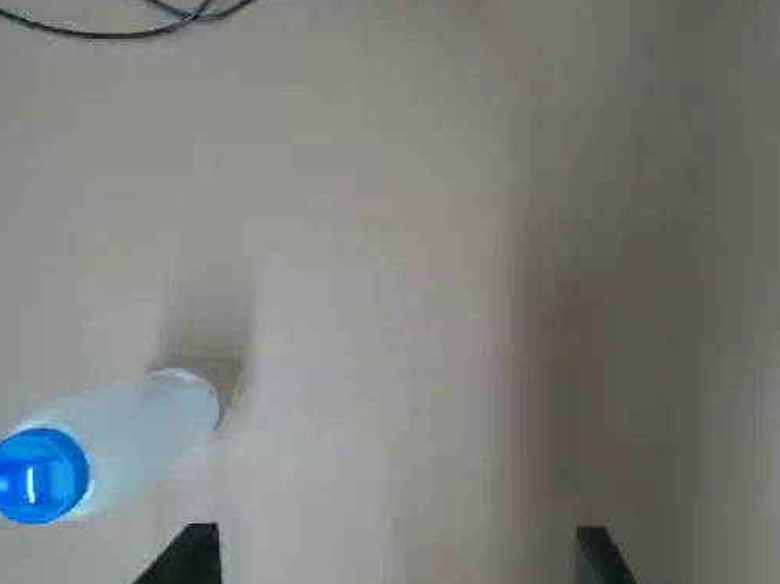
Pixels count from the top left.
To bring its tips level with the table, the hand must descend 18.8 inches.
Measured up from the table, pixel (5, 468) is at 9.5 inches.
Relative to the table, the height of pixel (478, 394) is 0.0 inches.
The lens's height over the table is 24.8 inches.
